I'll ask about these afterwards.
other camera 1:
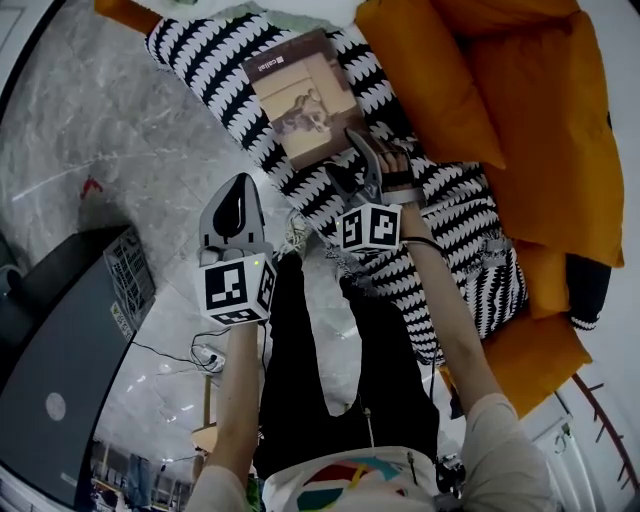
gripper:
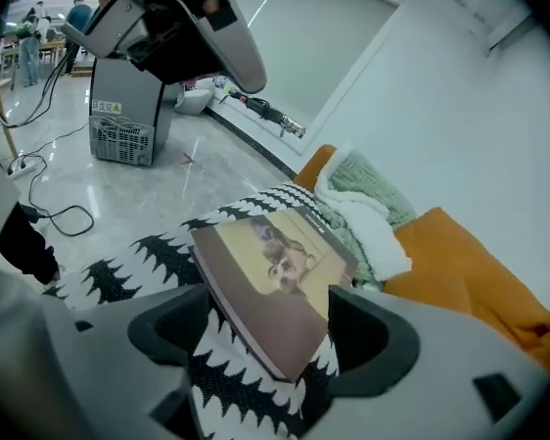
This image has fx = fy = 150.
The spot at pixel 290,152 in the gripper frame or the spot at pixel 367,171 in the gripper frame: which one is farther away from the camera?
the spot at pixel 290,152 in the gripper frame

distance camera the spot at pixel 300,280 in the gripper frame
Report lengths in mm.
156 millimeters

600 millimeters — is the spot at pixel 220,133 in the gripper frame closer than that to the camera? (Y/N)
N

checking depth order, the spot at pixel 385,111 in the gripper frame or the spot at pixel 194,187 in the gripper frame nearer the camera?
the spot at pixel 194,187 in the gripper frame

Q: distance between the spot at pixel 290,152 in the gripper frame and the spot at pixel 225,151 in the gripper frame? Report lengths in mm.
694 millimeters

